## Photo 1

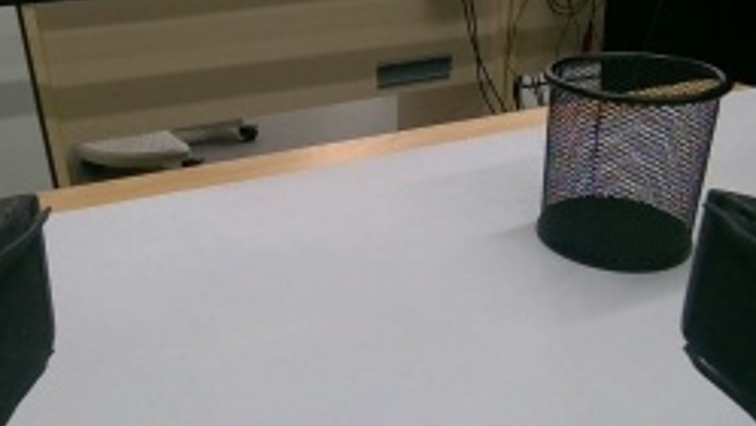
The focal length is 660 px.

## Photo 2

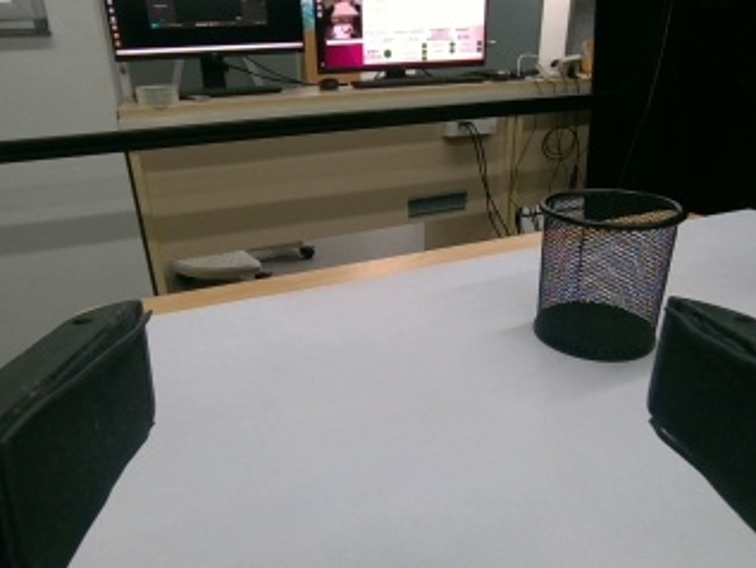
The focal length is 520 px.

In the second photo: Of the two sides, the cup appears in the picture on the right.
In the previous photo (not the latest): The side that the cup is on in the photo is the right.
